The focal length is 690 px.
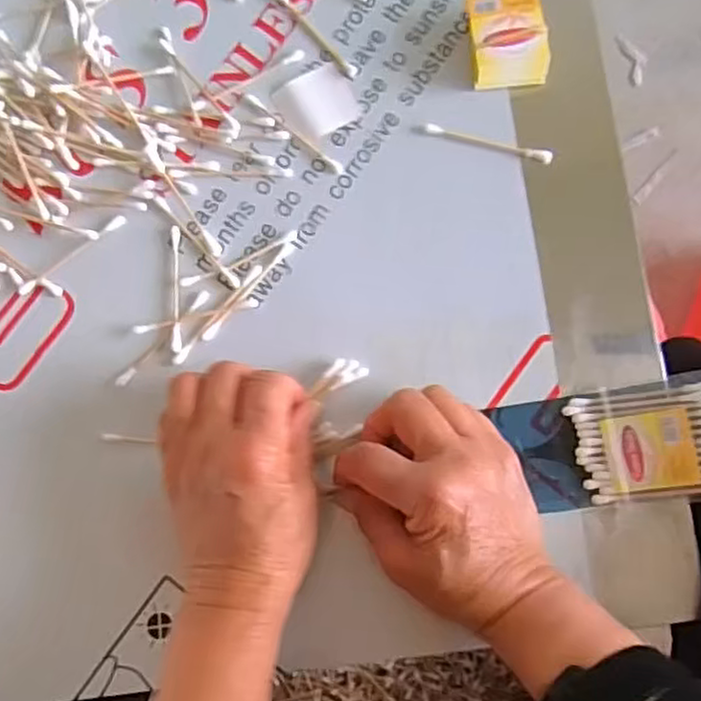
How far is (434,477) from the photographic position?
31.9 centimetres

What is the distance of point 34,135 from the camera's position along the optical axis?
414 millimetres

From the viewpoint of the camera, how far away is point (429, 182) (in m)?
0.398

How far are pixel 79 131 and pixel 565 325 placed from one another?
0.304 metres

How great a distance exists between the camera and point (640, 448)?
0.355 meters

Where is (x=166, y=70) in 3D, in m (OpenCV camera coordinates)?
(-0.110, -0.167, 0.419)

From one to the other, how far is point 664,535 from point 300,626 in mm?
200

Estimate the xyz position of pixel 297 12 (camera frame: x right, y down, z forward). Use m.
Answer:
(-0.031, -0.202, 0.418)

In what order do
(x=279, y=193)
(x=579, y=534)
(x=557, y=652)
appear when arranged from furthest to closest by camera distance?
(x=279, y=193) > (x=579, y=534) > (x=557, y=652)

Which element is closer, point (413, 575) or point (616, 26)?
point (413, 575)

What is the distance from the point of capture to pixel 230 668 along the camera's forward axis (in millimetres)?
309

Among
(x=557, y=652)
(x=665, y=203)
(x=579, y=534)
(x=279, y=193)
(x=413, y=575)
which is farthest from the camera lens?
(x=665, y=203)

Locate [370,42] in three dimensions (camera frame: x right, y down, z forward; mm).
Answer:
(12, -182, 411)

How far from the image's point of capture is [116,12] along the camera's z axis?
0.426 m

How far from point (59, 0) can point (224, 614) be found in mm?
372

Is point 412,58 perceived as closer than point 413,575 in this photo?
No

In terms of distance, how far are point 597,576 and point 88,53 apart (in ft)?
1.353

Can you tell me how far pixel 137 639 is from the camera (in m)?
0.382

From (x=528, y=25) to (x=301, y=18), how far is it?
0.440ft

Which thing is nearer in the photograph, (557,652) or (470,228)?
(557,652)

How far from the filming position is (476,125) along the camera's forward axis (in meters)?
0.400

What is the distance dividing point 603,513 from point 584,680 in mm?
103

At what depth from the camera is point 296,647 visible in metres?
0.367
